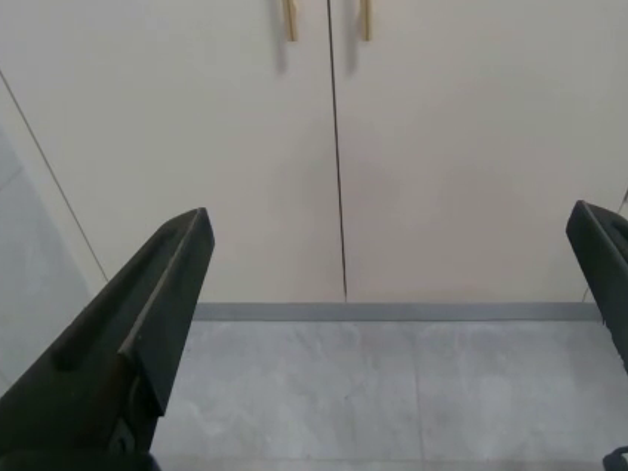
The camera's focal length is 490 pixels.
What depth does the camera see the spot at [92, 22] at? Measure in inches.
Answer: 22 in.
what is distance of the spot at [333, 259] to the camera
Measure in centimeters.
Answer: 76 cm.
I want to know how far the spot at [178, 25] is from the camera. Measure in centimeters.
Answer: 55 cm.
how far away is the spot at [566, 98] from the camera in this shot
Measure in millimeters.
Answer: 554 mm.
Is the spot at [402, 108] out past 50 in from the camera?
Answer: Nope.
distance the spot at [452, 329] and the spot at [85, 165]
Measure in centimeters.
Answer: 66 cm.
